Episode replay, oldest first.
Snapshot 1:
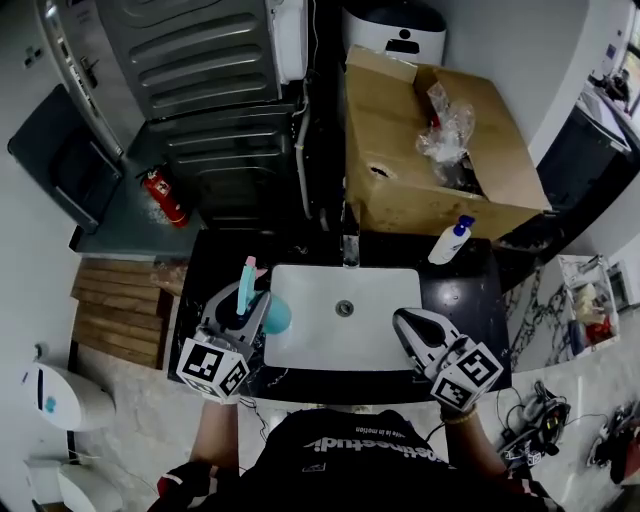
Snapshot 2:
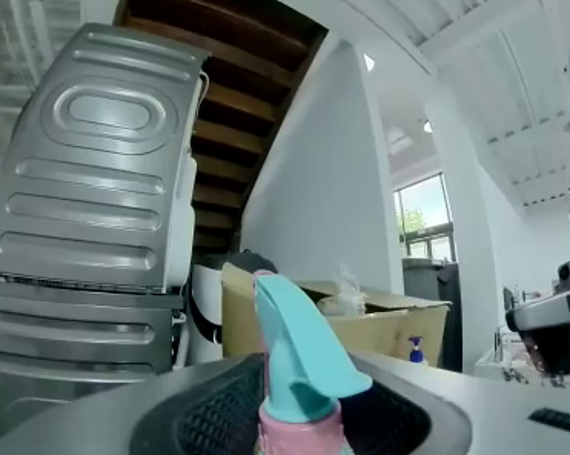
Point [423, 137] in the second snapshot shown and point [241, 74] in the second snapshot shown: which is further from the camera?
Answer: Point [423, 137] in the second snapshot shown
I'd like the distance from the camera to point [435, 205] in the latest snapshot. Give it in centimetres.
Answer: Around 488 cm
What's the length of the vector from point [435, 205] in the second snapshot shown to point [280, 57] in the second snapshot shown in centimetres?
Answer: Around 499 cm
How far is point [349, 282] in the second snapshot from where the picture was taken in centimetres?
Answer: Around 65 cm
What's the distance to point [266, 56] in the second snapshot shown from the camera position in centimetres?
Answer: Around 145 cm
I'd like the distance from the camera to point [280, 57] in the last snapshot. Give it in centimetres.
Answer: Around 146 cm
